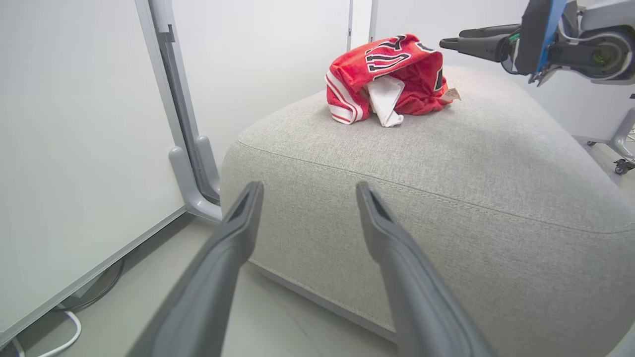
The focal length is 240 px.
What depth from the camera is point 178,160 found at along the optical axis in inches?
23.39

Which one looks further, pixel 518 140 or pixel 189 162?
pixel 189 162

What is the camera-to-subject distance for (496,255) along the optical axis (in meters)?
0.23

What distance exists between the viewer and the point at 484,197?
0.24 meters

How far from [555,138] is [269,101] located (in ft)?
2.54

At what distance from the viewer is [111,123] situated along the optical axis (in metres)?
0.45

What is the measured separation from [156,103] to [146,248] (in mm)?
379

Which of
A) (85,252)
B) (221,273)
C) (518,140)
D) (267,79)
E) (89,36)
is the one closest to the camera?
(221,273)

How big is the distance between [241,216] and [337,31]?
4.503 feet

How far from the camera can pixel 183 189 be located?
2.065ft

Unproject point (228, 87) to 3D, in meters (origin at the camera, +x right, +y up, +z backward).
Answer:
(-0.256, 0.241, -0.690)

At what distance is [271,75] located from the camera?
855mm

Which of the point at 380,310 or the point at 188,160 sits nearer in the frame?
the point at 380,310

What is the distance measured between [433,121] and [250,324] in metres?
0.49

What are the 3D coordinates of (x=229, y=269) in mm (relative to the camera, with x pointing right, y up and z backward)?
(-27, -30, -73)

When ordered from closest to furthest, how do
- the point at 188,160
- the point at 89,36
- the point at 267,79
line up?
the point at 89,36
the point at 188,160
the point at 267,79

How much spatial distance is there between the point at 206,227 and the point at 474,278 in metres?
0.66

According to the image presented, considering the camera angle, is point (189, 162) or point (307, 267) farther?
point (189, 162)

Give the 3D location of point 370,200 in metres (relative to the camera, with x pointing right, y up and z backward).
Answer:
(0.019, -0.011, -0.087)

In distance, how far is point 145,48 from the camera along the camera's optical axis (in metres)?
0.47

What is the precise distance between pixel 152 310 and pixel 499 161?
657 mm

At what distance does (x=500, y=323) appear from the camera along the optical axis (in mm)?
245

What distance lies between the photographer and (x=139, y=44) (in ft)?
1.51
